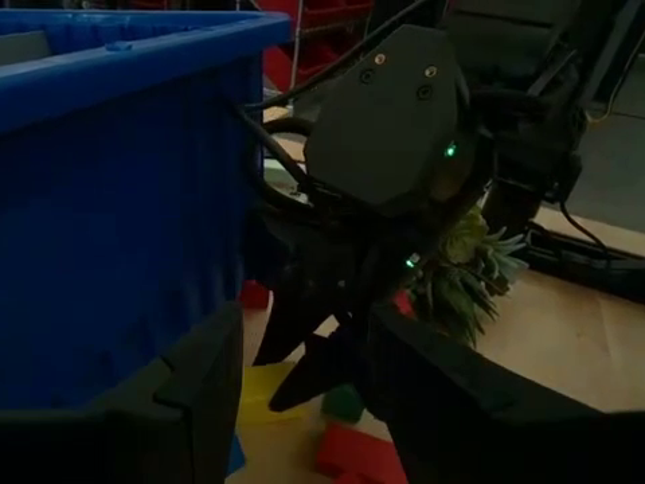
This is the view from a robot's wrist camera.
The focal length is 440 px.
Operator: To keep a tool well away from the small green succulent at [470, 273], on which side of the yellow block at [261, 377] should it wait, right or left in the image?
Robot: left
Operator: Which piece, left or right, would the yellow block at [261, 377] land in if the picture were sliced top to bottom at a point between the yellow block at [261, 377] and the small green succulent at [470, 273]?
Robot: left
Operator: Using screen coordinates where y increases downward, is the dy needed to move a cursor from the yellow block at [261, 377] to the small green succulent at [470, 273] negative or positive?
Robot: negative
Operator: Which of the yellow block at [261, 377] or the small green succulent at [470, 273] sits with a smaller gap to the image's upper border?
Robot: the small green succulent
